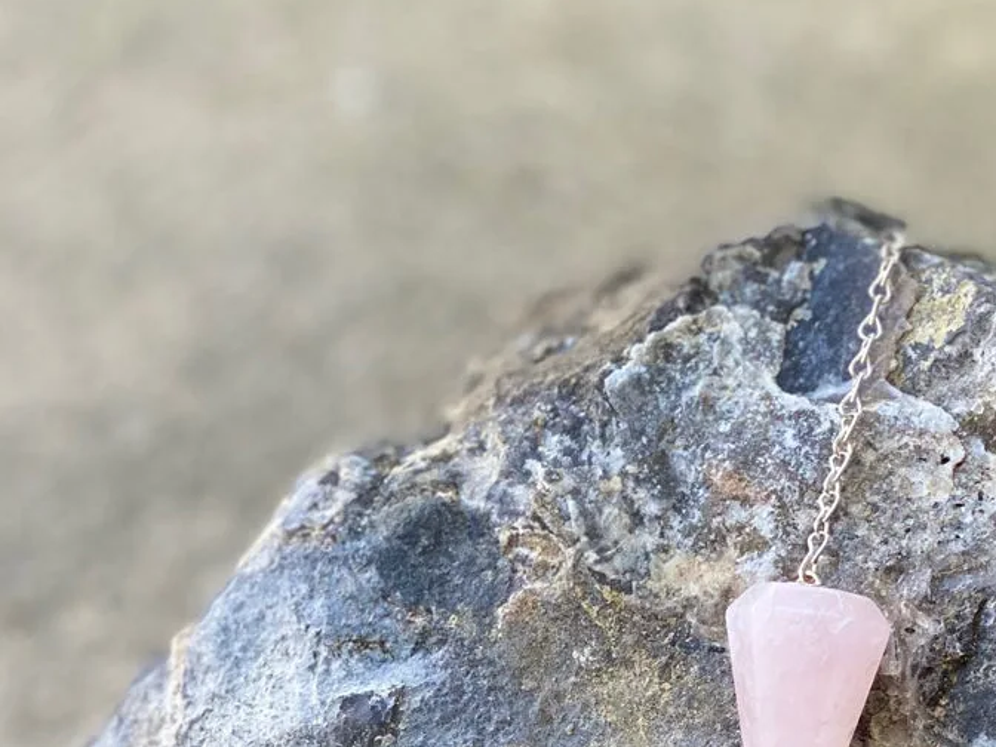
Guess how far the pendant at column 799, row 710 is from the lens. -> The depth is 29.7 centimeters.
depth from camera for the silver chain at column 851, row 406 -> It's roughly 31.3 centimeters from the lens.
